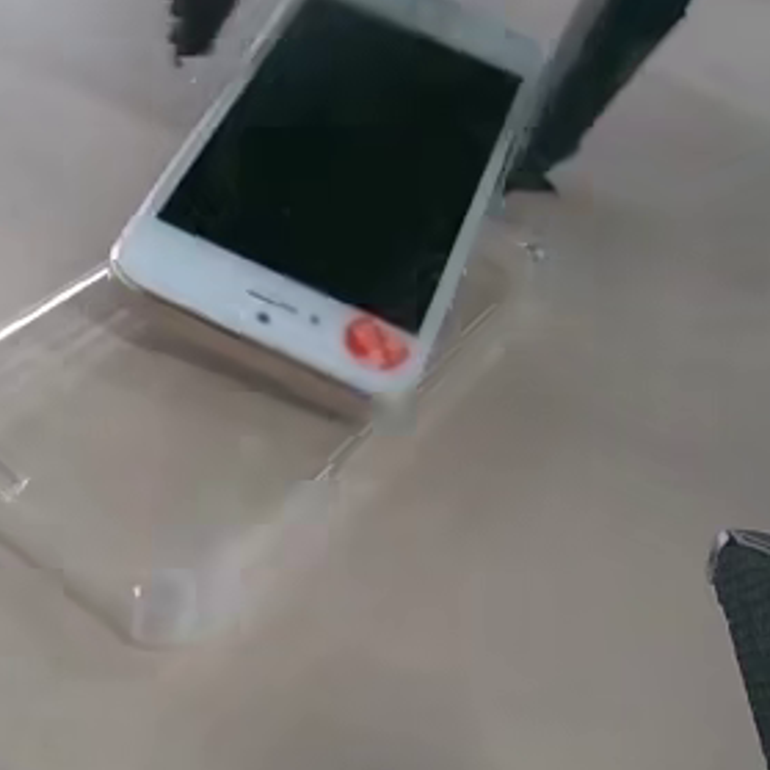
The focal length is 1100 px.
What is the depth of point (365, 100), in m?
0.213
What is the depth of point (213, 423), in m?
0.172
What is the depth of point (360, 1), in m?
0.229
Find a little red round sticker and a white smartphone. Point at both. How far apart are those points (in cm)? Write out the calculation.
Little red round sticker: at (371, 343), depth: about 18.1 cm
White smartphone: at (316, 213), depth: about 19.4 cm
Offset across the image: about 2.7 cm
Depth offset = 19.4 - 18.1 = 1.3 cm
Straight-line distance = sqrt(offset across the image^2 + depth offset^2) = sqrt(2.7^2 + 1.3^2) = 3.0 cm
